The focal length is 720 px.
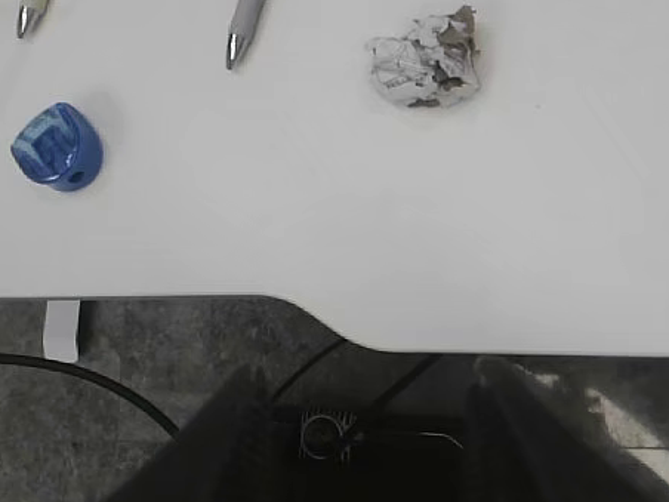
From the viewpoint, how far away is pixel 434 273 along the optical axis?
1.016 ft

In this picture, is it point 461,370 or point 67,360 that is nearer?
point 461,370

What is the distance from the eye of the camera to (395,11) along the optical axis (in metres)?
0.335

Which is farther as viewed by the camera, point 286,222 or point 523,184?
point 286,222

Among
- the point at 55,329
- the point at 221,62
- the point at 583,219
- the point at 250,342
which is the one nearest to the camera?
the point at 583,219

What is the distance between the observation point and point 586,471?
0.083 metres

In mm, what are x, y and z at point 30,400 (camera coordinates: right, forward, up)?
(-488, 1213, -240)

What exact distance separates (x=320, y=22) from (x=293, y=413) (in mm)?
672

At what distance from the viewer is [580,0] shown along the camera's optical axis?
12.14 inches

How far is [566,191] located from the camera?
29.8cm

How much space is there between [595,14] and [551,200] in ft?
0.275

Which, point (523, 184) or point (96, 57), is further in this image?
point (96, 57)

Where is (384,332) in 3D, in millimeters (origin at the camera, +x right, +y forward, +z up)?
(21, 312, -35)

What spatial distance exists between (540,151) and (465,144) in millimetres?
32

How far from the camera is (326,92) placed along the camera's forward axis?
339 millimetres

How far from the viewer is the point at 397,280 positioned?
31.4cm

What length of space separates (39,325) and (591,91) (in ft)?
3.741

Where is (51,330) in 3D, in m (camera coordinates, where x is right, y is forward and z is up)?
(-0.460, 1.220, -0.129)

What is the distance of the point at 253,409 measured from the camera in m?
0.102

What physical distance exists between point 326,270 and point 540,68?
5.06 inches

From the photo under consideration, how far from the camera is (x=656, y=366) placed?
3.154 ft

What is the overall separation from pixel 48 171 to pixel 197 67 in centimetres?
8.7

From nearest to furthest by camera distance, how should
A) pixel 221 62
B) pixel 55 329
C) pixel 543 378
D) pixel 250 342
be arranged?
pixel 221 62
pixel 543 378
pixel 250 342
pixel 55 329
